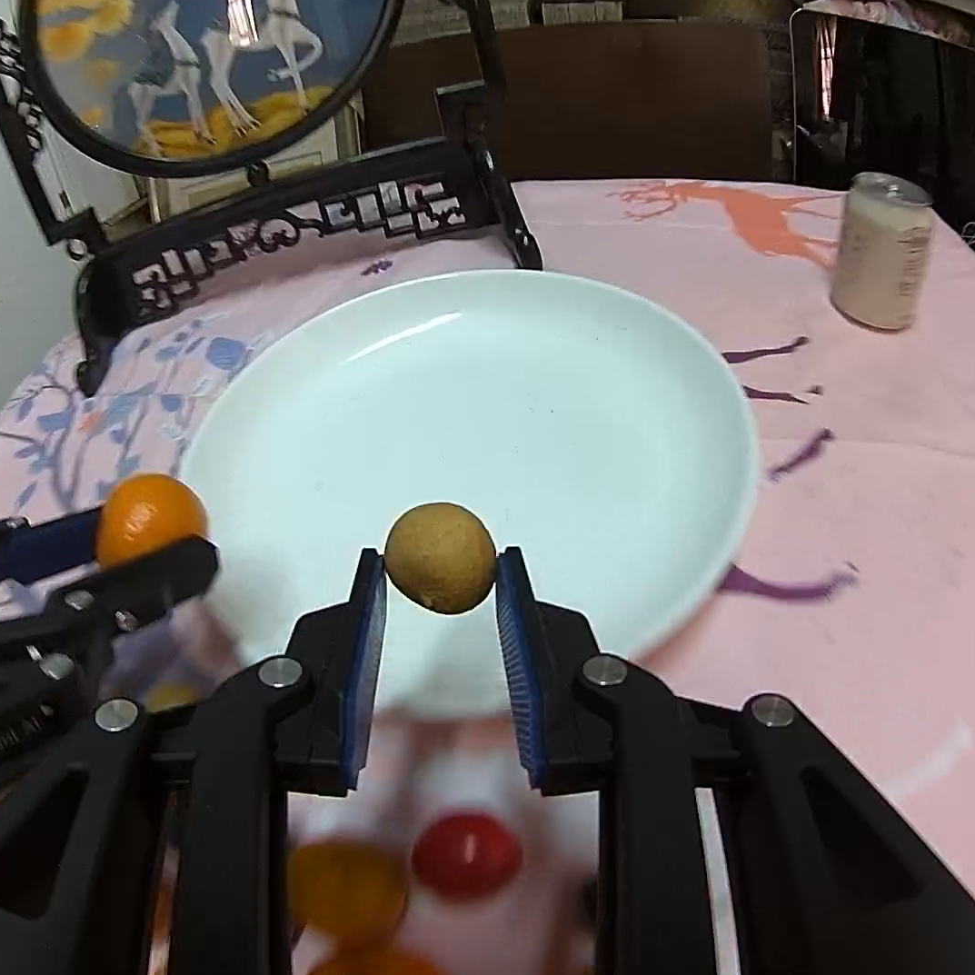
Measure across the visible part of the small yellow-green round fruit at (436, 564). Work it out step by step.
Actual size ≈ 2.2 cm
Edge pixels: (418, 602), (465, 509)
Apparent size = √((465 - 418)² + (602 - 509)²) = 104 px
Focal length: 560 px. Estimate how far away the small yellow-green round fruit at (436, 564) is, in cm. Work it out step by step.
Distance = focal length · actual size / apparent size = 560 · 2.2 / 104 = 11.8 cm
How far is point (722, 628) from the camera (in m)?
0.177
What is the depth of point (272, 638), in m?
0.186
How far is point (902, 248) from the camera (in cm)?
23.5
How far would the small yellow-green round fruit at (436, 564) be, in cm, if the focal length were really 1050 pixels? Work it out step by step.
Distance = focal length · actual size / apparent size = 1050 · 2.2 / 104 = 22.2 cm
